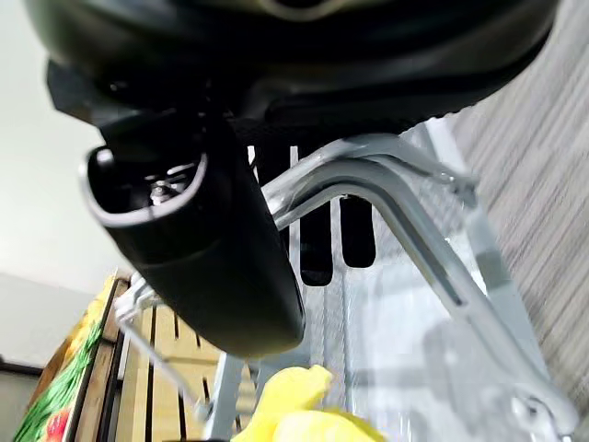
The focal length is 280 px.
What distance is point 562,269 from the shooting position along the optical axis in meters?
0.549

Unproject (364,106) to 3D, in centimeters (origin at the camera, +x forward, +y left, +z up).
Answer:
(5.3, -1.3, 2.3)

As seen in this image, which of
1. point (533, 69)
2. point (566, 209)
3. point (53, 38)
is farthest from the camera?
point (533, 69)

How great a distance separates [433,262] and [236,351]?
0.253 feet

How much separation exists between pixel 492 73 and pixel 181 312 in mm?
78

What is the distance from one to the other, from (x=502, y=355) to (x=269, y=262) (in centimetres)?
14.7

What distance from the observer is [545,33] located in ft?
0.159

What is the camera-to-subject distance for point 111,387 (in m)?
0.823

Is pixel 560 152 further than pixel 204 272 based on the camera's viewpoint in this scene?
Yes

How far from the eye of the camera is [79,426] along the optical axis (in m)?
0.683

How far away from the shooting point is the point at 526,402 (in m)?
0.177

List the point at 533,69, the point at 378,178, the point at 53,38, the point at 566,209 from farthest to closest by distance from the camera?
1. the point at 533,69
2. the point at 566,209
3. the point at 378,178
4. the point at 53,38

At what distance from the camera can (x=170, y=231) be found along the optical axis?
0.047m

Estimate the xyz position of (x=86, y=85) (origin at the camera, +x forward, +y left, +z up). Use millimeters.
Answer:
(46, 34, 24)

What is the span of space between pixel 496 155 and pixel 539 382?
2.523 ft

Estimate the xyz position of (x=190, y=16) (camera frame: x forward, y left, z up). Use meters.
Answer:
(0.038, 0.014, 0.029)

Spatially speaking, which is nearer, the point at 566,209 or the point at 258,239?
the point at 258,239

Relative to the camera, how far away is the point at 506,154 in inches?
28.64

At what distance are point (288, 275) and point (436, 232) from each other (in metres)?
0.064

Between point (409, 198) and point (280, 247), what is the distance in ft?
0.198

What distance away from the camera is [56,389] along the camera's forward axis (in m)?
0.820

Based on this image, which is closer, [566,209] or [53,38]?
[53,38]

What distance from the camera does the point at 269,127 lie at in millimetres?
61
